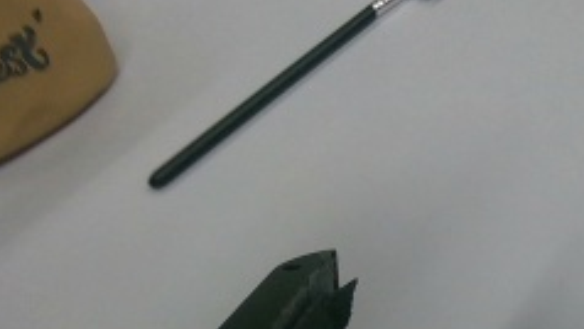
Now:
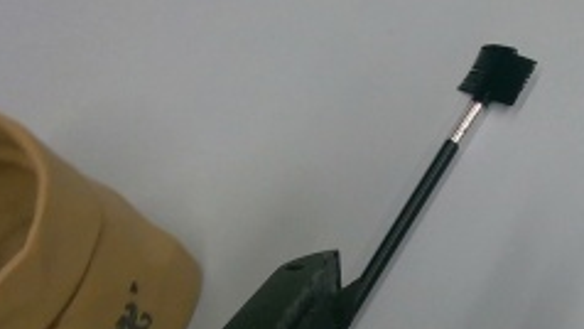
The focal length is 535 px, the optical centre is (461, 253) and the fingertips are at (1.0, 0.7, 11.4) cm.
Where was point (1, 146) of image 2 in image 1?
out of view
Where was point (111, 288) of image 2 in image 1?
out of view
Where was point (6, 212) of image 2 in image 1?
out of view
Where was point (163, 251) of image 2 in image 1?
[80, 12]
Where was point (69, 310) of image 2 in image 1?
out of view
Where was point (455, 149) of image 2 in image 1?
[374, 15]
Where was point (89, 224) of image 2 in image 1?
out of view
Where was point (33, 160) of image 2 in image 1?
out of view
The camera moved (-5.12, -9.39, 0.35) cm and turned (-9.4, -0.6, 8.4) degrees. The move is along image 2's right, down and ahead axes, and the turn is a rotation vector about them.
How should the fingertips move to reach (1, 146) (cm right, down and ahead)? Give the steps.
Same point in image 1: out of view, so can't triangulate
Estimated depth ≈ 14.4 cm
Right of the camera ≈ -12.6 cm
Down from the camera ≈ -2.9 cm
Offset = (right, down, depth) − fingertips = (-12.6, -2.9, 14.4) − (1.0, 0.7, 11.4) = (-13.6, -3.6, 3.0) cm
Would the fingertips close on that exact spot? no
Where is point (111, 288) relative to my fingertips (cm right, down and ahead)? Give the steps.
Same point in image 1: out of view, so can't triangulate
Estimated depth ≈ 14.8 cm
Right of the camera = (x − centre x) × depth / focal length = (111 − 461) × 14.8 / 535 = -9.7 cm
Down from the camera = (y − centre y) × depth / focal length = (288 − 253) × 14.8 / 535 = 1.0 cm
Offset = (right, down, depth) − fingertips = (-9.7, 1.0, 14.8) − (1.0, 0.7, 11.4) = (-10.7, 0.3, 3.4) cm
Would the fingertips close on that exact spot? no
